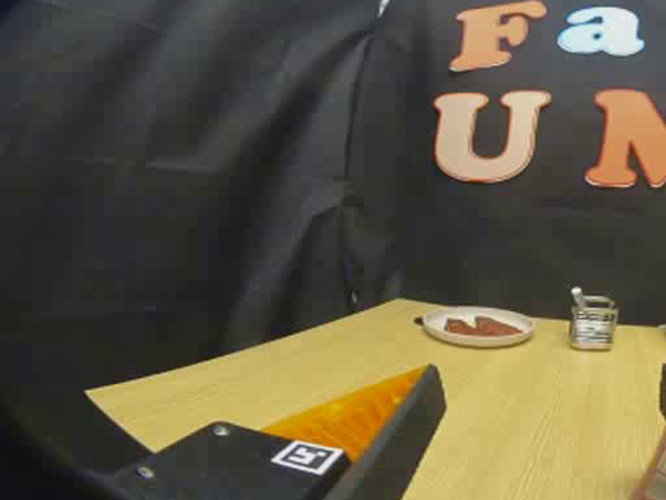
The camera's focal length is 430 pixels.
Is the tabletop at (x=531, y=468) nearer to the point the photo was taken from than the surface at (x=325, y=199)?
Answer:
Yes.
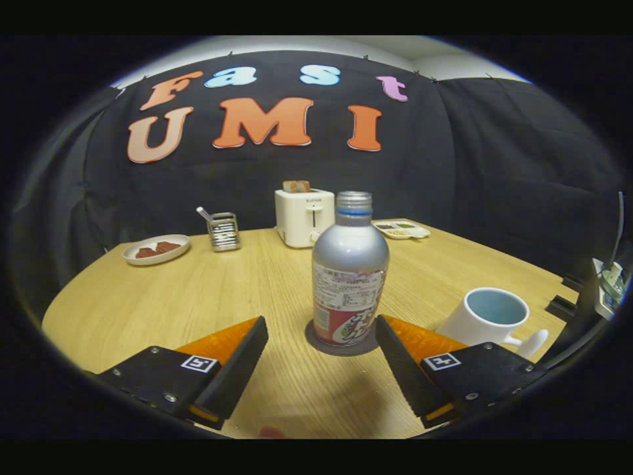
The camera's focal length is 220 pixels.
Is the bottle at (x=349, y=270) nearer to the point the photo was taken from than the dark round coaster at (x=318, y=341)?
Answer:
Yes.
